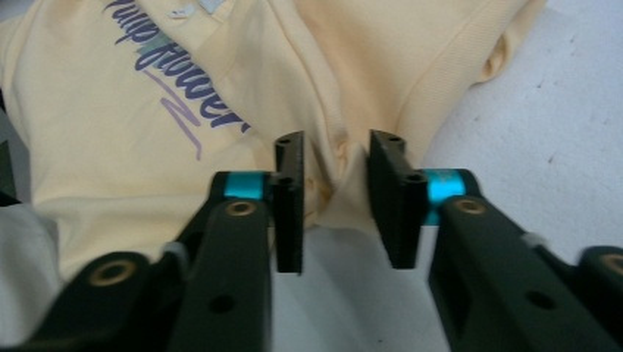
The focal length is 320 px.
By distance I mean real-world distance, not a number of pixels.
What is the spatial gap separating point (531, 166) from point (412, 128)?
43 mm

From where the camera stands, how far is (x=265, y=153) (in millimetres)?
138

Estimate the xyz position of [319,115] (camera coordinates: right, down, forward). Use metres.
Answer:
(0.003, -0.024, 0.125)

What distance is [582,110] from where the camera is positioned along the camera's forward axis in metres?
0.116

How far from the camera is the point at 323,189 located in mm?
119

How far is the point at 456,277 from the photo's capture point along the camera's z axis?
6.9cm

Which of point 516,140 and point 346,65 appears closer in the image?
point 516,140

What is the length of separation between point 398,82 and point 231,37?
100mm

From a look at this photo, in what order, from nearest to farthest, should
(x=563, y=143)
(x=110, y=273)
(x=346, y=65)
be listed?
(x=110, y=273)
(x=563, y=143)
(x=346, y=65)

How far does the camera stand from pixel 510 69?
0.132m

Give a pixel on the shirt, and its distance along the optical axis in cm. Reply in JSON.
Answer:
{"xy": [368, 60], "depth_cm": 14.4}

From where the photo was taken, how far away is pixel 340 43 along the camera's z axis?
0.512 ft

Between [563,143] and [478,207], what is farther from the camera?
[563,143]

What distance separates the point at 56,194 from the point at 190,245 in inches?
5.49

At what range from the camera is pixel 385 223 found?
0.305 feet

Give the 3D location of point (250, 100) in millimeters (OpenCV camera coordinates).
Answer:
(-29, -35, 151)

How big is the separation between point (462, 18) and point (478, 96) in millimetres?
32

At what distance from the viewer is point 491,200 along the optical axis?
0.111m
